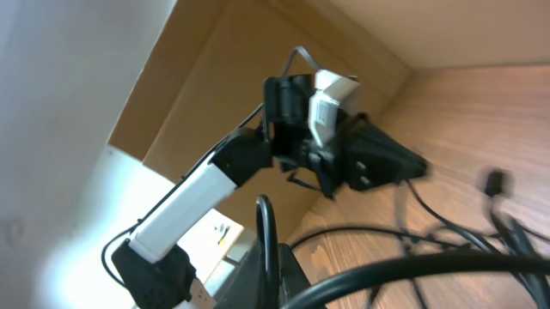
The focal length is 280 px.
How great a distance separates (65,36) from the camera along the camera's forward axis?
6.612ft

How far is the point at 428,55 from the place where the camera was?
0.741 m

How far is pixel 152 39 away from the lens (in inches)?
80.69

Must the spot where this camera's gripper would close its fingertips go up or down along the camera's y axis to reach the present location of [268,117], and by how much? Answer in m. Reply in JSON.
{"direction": "up", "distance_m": 0.084}

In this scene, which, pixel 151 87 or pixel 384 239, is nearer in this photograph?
pixel 384 239

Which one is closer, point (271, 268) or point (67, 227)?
point (271, 268)

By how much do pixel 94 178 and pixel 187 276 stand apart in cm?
236.3

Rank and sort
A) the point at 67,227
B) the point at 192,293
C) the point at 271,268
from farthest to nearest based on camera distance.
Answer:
1. the point at 67,227
2. the point at 192,293
3. the point at 271,268

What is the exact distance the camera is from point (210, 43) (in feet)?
2.855

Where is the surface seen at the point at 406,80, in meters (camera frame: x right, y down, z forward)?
(0.430, -0.236, 0.886)

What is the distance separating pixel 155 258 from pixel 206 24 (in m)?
0.715

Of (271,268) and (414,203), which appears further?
(414,203)

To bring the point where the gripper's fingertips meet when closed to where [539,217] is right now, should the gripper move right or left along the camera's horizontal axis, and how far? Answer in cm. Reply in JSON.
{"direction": "right", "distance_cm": 36.1}

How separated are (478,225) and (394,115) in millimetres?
470

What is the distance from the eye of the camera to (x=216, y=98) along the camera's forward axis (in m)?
0.918

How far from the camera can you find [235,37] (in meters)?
0.863

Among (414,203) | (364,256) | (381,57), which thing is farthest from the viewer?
(381,57)

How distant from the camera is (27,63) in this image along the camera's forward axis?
2.058m

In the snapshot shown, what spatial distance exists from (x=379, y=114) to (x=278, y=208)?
478 millimetres

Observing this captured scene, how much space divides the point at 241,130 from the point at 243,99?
0.562 meters

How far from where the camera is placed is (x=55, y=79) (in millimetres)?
2103

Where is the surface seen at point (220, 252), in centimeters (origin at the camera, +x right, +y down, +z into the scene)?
(-41.0, 78.3, 219.8)

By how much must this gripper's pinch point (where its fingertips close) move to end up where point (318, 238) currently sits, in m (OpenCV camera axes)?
(0.142, 0.224, 0.760)

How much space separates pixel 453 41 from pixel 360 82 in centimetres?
30.5

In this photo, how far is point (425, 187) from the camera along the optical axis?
22.87 inches

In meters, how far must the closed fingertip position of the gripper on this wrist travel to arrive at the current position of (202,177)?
0.299

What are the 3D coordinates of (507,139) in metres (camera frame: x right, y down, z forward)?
(0.406, -0.025, 0.475)
